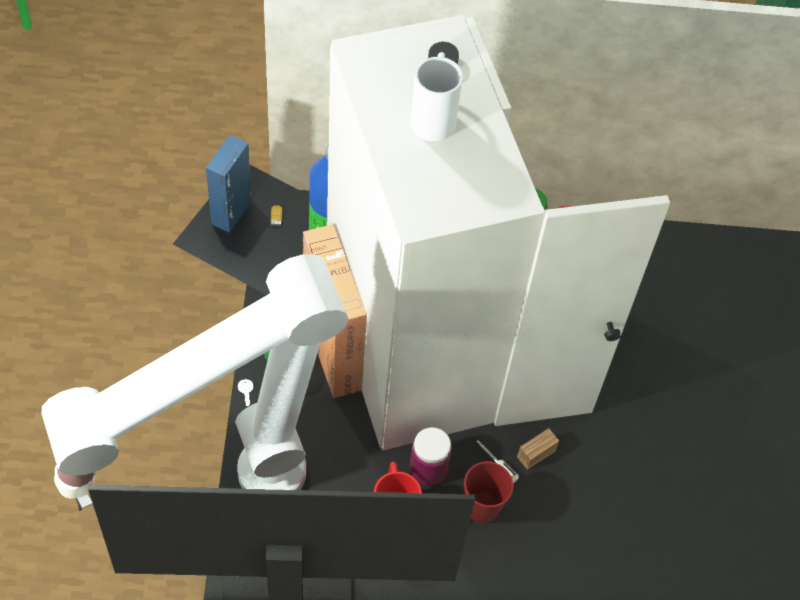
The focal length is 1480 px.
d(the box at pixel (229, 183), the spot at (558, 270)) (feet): 2.6
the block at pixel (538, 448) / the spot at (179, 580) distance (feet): 4.0
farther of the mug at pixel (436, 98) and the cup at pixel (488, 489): cup
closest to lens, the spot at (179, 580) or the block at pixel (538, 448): block at pixel (538, 448)
